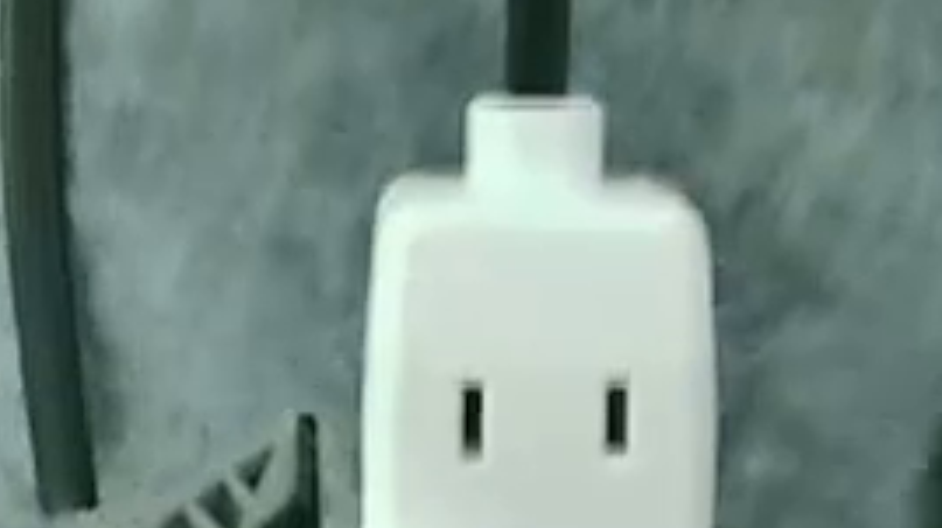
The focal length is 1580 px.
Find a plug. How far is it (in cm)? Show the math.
Location: (537, 337)
Edge pixels: (362, 425), (715, 430)
Span in pixels = sqrt((715 - 362)**2 + (430 - 425)**2) = 353 px
Physical span ~ 2.9 cm
Distance from the camera = focal length * physical span / span in pixels = 1580 * 2.9 / 353 = 13.0 cm
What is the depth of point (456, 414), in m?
0.13
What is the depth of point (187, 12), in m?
0.15
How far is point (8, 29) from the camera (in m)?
0.14
